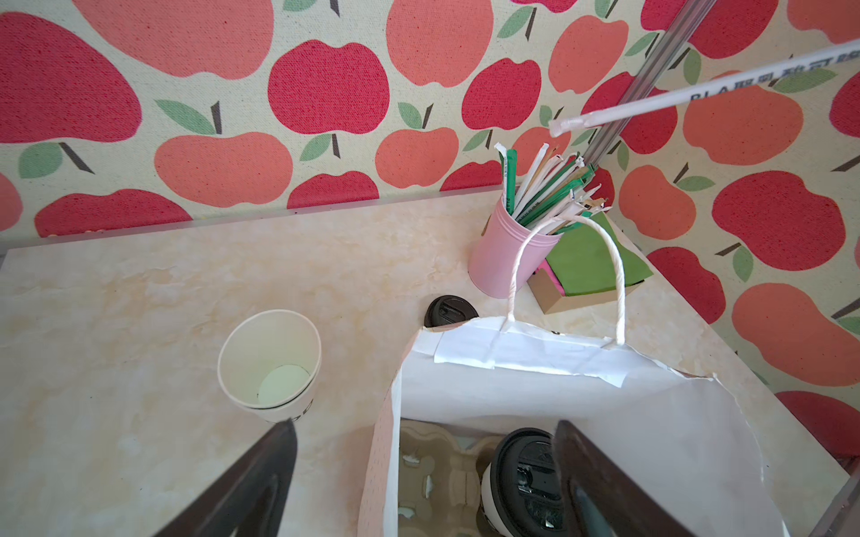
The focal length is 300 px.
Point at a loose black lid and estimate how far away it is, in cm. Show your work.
Pixel: (449, 311)
Edges: (425, 314), (471, 305)
Apparent size = √((471 - 425)² + (314 - 305)²) = 47 px
Physical size ≈ 7.6 cm
Distance from the camera = focal length · physical size / apparent size = 300 · 7.6 / 47 = 48.5 cm
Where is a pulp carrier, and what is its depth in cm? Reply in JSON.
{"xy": [432, 473], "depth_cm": 33.7}
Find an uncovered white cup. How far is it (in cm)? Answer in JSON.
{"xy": [270, 362], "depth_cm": 35.8}
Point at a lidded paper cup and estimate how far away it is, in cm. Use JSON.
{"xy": [521, 473], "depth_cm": 26.3}
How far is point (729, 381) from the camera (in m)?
0.553
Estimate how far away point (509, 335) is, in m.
0.196
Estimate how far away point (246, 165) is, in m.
0.468
